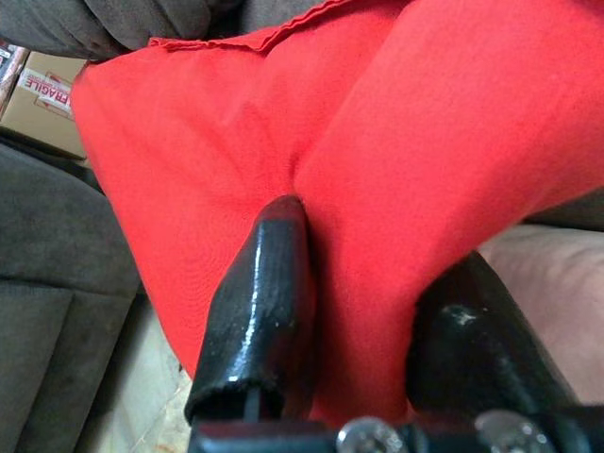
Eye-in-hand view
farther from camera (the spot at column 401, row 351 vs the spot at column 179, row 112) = spot at column 179, row 112
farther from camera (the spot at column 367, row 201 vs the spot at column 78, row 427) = spot at column 78, row 427
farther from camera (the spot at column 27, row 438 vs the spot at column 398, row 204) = spot at column 27, row 438
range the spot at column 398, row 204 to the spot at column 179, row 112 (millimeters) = 111
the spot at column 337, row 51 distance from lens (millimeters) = 98
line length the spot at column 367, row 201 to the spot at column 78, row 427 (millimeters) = 1075
